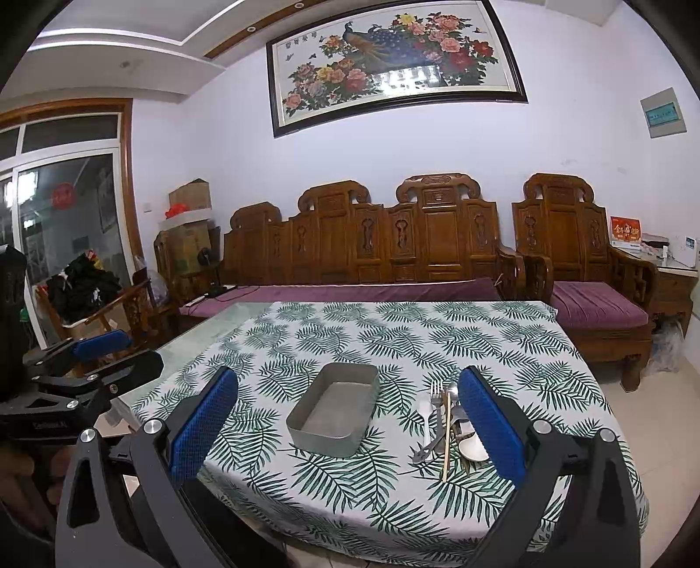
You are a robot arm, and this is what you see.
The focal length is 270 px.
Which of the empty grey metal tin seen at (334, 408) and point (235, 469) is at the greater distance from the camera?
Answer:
empty grey metal tin seen at (334, 408)
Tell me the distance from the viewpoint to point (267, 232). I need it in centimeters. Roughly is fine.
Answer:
198
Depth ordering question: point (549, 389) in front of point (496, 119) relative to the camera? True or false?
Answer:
true
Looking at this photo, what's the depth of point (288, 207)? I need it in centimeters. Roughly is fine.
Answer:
192
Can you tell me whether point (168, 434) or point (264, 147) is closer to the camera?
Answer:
point (168, 434)
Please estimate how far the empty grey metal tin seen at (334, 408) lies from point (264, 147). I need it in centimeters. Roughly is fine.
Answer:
203
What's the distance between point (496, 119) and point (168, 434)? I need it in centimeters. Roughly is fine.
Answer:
188
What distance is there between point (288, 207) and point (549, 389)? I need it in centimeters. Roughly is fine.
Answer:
193
